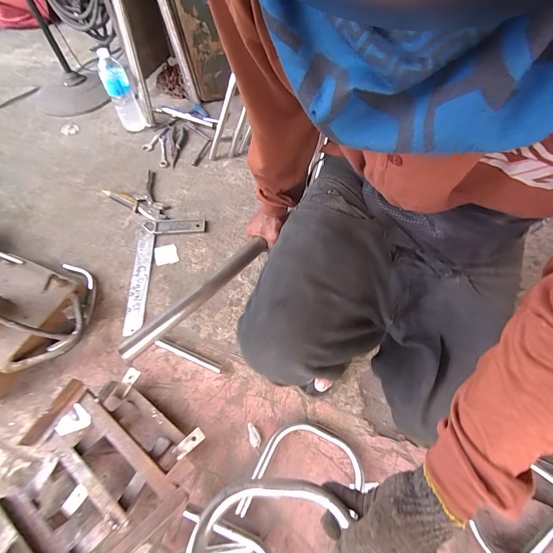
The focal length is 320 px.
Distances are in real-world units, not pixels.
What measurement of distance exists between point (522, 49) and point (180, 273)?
84.7 centimetres

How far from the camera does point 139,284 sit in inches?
33.52

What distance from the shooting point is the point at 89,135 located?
117.9cm

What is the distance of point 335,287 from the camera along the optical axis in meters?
0.365

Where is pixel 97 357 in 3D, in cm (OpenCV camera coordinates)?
(-42.5, 19.3, 75.0)

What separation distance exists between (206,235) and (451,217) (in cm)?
71.6

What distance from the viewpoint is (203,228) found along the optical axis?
3.102 ft

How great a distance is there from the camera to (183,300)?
560 millimetres

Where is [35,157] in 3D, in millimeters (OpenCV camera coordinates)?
(-869, -429, 1140)

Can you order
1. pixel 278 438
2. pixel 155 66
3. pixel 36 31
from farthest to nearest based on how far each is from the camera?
pixel 36 31, pixel 155 66, pixel 278 438

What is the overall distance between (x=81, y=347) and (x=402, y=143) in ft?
2.740

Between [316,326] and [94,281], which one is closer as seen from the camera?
[316,326]

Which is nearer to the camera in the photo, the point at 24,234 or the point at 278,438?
the point at 278,438

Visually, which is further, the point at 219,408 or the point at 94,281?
the point at 94,281

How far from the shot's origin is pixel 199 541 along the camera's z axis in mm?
352

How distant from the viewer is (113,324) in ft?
2.622

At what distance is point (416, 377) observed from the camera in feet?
1.442

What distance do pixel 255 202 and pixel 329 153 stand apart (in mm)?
545

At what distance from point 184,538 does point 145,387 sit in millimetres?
294

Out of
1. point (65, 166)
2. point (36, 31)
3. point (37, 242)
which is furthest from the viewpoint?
point (36, 31)

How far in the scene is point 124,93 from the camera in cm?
105.7

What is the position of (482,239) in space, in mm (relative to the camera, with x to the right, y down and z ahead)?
(227, -41, 348)

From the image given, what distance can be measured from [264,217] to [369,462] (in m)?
0.534
